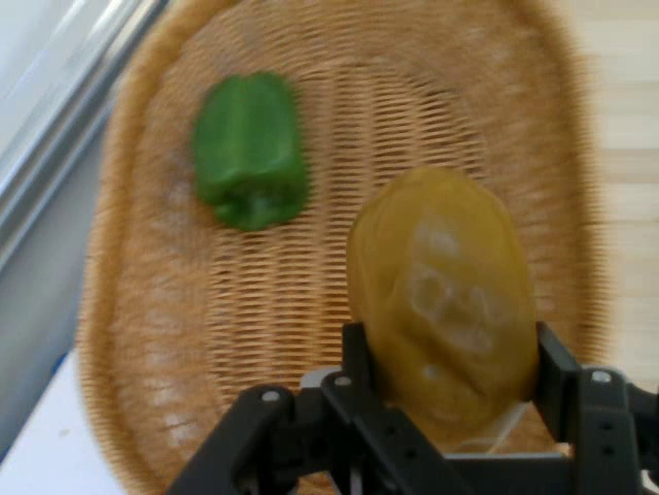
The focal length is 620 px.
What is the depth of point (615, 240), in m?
0.364
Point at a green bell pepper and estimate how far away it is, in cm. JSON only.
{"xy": [251, 151], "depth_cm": 33.6}
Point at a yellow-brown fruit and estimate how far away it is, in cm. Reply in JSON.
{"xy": [442, 293], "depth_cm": 15.3}
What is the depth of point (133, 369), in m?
0.337
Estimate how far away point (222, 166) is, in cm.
33.6
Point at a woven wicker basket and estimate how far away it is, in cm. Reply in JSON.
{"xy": [339, 289], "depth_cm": 37.0}
